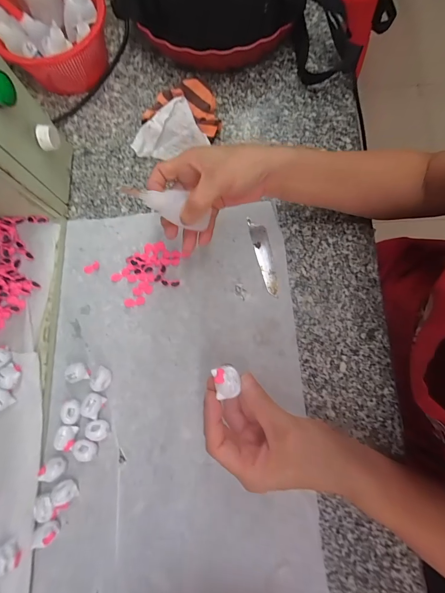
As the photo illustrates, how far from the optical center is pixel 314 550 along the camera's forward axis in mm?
318

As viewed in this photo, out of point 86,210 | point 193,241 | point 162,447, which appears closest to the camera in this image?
point 193,241

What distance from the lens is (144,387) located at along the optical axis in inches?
13.74

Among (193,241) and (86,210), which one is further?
(86,210)

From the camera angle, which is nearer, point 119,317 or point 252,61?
point 119,317

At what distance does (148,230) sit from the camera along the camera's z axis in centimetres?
38.7

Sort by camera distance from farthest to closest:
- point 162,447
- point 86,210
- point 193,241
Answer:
1. point 86,210
2. point 162,447
3. point 193,241

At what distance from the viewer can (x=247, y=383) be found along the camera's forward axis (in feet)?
0.808

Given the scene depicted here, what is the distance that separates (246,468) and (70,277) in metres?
0.298

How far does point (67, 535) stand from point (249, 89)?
0.594 m

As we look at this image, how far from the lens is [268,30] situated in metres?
0.410

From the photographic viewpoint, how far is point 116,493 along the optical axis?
33.3 centimetres

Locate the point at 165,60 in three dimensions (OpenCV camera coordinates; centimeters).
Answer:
(-8.5, -35.3, 44.2)

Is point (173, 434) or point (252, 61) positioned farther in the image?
point (252, 61)

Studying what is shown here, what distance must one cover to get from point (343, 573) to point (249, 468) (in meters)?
0.202

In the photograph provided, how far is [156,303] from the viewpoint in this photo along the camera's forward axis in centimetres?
36.7

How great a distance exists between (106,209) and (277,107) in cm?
27.8

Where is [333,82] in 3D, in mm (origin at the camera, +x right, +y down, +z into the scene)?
(158, -303, 422)

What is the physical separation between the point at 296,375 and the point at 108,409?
0.721 ft

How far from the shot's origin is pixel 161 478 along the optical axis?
0.332 metres

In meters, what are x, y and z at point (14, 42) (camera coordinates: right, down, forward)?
(-0.262, -0.321, 0.371)

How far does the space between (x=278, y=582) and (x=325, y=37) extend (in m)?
0.693

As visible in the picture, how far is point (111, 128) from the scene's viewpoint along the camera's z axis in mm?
420
